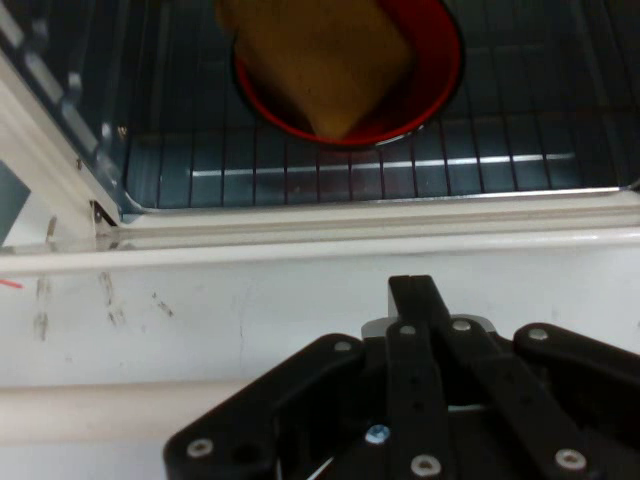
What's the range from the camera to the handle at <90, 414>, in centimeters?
40.6 centimeters.
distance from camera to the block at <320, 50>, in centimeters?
40.2 centimeters.
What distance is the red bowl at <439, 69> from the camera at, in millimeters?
398 millimeters.
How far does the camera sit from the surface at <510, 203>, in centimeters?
39.6 centimeters.
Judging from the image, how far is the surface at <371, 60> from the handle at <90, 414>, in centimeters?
30.4 centimeters.
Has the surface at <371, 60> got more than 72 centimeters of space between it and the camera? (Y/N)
N.
